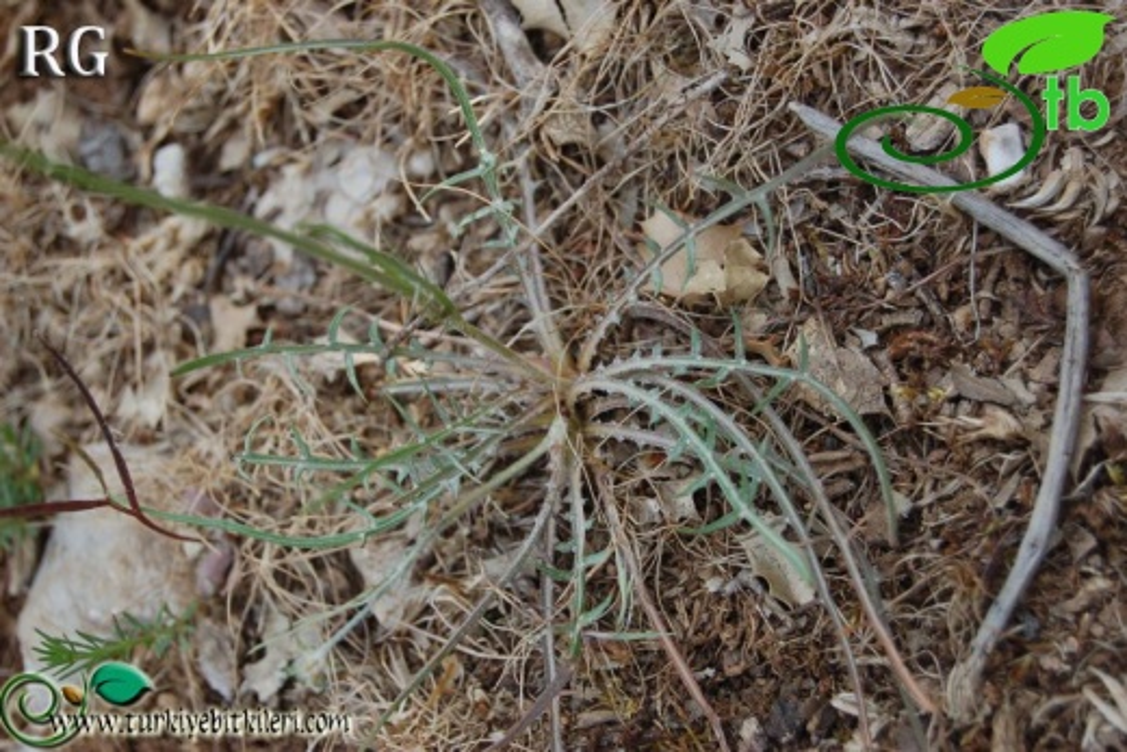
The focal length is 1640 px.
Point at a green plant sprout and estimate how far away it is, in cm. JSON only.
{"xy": [118, 642], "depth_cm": 45.8}
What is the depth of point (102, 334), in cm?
50.5
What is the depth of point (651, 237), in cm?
43.7
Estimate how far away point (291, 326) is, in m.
0.487
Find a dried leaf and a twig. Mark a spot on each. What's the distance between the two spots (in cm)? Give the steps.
Dried leaf: pixel (709, 263), depth ≈ 42.3 cm
Twig: pixel (1060, 419), depth ≈ 38.2 cm
Gap across the image ≈ 8.7 cm
Depth gap = 42.3 − 38.2 = 4.1 cm
Total distance = √(gap across the image² + depth gap²) = √(8.7² + 4.1²) = 9.6 cm
